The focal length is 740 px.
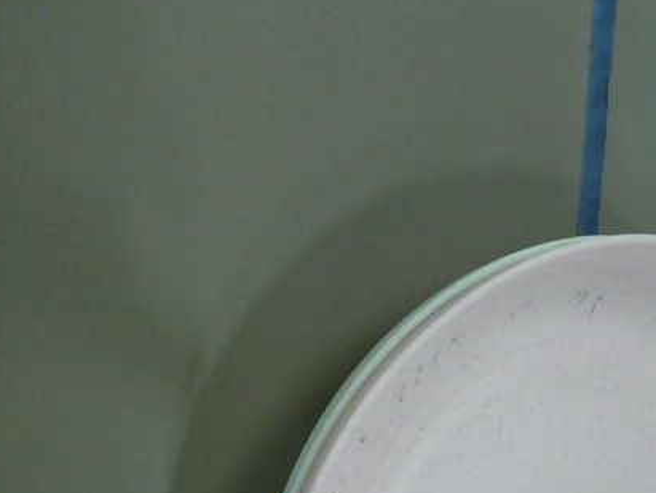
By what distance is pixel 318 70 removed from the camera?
0.217 m

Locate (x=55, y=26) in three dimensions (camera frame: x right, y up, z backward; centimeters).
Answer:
(-6.8, 5.5, -18.7)

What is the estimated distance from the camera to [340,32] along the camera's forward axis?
219mm

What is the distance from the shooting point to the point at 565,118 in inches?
10.04

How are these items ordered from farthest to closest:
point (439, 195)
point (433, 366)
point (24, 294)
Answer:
point (439, 195) > point (433, 366) > point (24, 294)

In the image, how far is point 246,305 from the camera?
0.212 m

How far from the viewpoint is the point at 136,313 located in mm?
199

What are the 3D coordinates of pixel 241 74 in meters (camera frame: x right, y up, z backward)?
(-0.024, 0.048, -0.208)

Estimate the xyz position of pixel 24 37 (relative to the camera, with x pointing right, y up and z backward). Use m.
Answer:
(-0.075, 0.052, -0.185)

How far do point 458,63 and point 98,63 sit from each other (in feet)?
0.361

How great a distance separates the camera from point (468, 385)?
0.222 meters

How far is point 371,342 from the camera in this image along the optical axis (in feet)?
0.751

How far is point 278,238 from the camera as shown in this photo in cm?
21.5

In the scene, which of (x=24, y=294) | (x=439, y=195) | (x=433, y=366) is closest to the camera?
(x=24, y=294)

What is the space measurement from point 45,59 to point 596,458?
0.208 metres

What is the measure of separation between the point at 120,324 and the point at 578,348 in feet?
0.467

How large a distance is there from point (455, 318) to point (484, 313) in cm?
1.3

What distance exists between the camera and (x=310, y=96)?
21.7 cm

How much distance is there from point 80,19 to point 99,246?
2.27 inches

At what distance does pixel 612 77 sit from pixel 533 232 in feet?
0.202

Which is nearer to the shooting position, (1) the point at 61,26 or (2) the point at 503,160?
(1) the point at 61,26

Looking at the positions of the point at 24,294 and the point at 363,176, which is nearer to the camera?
the point at 24,294

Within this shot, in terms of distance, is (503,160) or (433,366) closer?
(433,366)
